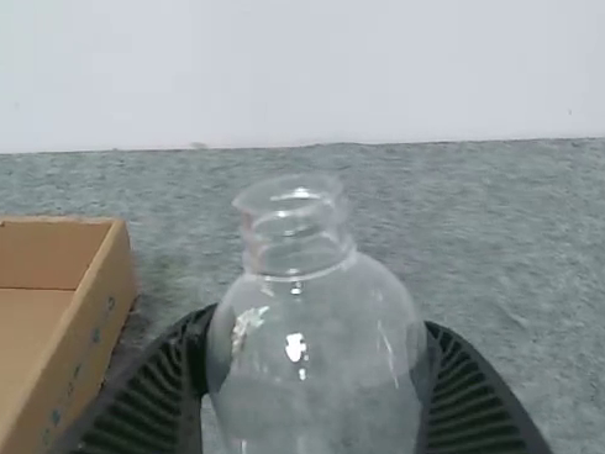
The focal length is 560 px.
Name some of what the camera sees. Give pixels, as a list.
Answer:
- upright bottle [293,236]

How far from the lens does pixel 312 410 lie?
0.113m

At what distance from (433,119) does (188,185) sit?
0.722ft

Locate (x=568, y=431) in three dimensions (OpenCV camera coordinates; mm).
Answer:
(125, 96, 260)

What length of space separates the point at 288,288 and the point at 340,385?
0.022 meters

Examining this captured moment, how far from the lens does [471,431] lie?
0.089m

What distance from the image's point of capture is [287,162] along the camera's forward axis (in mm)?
465

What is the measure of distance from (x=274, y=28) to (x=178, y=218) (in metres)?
0.168

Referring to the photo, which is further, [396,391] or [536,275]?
[536,275]

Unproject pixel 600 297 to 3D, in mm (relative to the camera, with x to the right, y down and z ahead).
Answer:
(180, 43, 333)

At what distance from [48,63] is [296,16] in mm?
196

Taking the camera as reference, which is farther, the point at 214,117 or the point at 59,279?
the point at 214,117

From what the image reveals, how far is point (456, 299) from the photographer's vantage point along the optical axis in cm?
33.1

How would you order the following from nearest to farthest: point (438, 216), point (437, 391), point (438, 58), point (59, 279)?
1. point (437, 391)
2. point (59, 279)
3. point (438, 216)
4. point (438, 58)

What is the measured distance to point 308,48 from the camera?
0.445 m

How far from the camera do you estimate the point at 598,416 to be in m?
0.266

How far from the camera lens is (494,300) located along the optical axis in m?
0.331

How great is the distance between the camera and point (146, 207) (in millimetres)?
408
